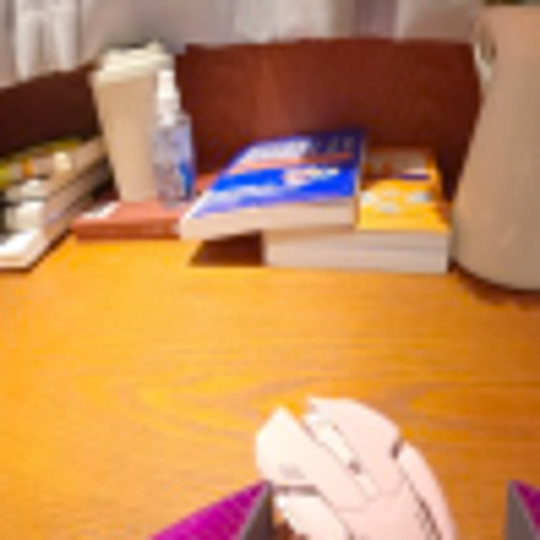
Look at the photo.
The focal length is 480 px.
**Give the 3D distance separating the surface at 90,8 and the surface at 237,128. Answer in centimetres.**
I get 24.1 cm.

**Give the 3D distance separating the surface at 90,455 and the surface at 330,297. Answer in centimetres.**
I get 20.4 cm.

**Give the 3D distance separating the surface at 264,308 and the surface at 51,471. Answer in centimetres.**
I get 19.0 cm.

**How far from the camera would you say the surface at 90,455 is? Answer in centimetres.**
Its depth is about 24.6 cm.

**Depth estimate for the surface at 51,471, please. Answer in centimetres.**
About 23.6 cm from the camera.

